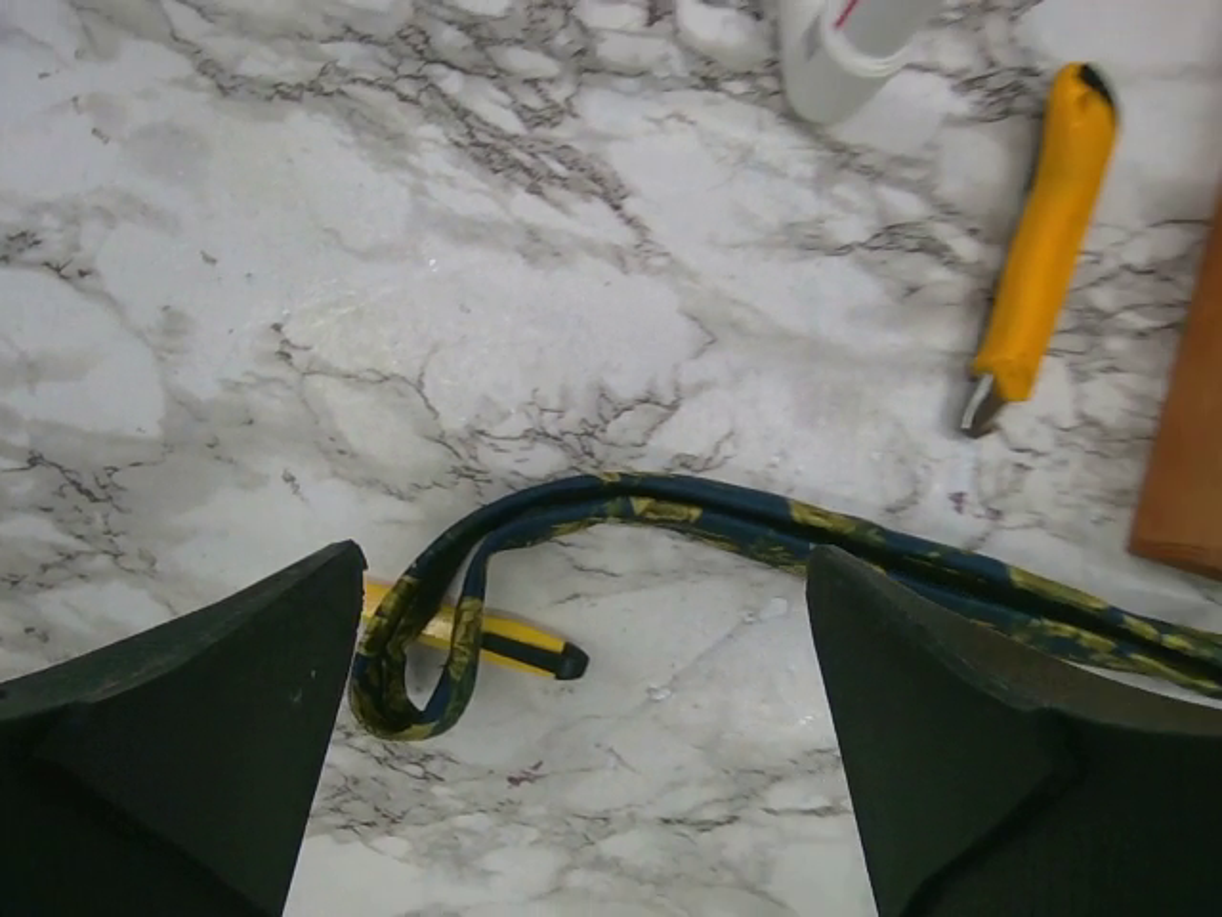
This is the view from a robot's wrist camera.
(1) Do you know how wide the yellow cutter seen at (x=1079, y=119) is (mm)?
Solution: about 23 mm
